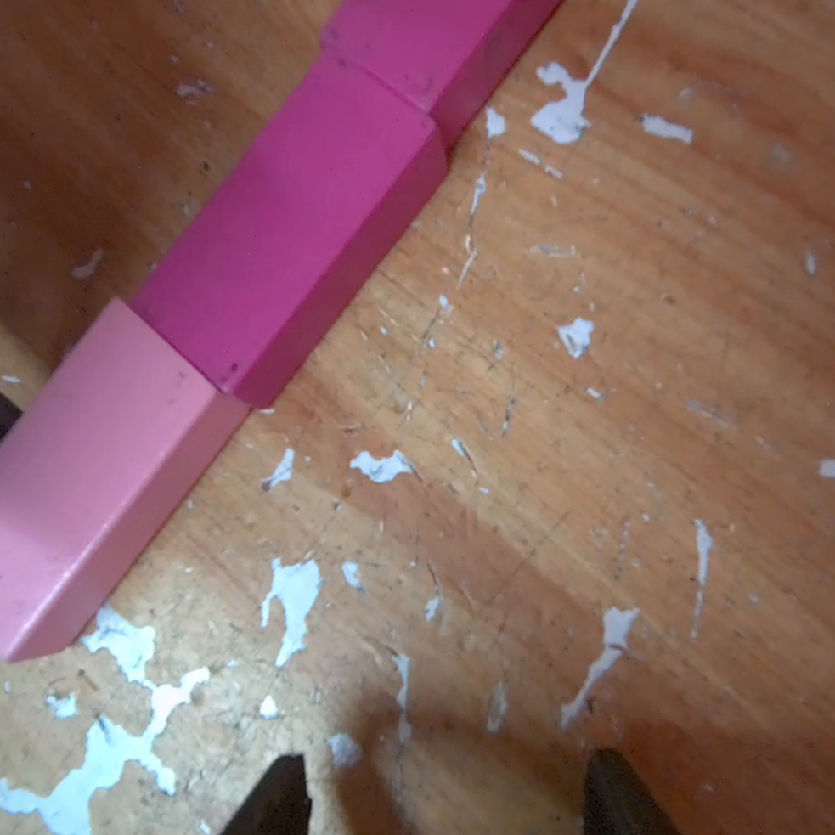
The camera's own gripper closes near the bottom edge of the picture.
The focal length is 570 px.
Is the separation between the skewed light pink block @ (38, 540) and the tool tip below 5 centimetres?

no

